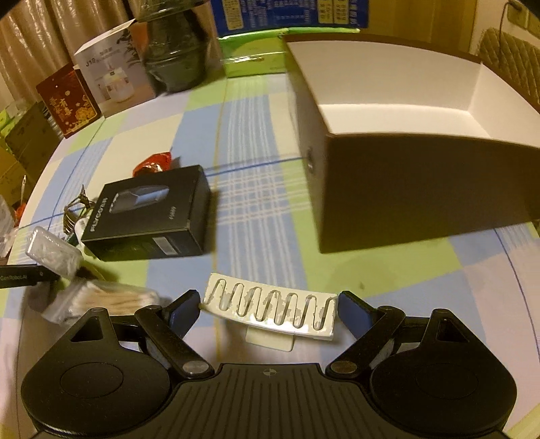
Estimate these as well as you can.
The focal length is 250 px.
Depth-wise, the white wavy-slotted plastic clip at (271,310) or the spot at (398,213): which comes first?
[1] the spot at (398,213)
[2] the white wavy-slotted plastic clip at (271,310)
[2] the white wavy-slotted plastic clip at (271,310)
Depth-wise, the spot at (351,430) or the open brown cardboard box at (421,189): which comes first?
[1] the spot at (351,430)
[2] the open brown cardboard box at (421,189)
[1] the spot at (351,430)
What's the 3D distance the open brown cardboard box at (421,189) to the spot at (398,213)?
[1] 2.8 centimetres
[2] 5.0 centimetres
[1] 2.8 centimetres
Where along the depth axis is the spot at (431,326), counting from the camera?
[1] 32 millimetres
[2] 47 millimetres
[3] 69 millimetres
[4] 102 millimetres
[3] 69 millimetres
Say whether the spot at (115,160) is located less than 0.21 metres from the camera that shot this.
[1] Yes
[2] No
[2] No
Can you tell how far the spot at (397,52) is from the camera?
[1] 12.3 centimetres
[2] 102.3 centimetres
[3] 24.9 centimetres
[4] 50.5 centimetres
[3] 24.9 centimetres
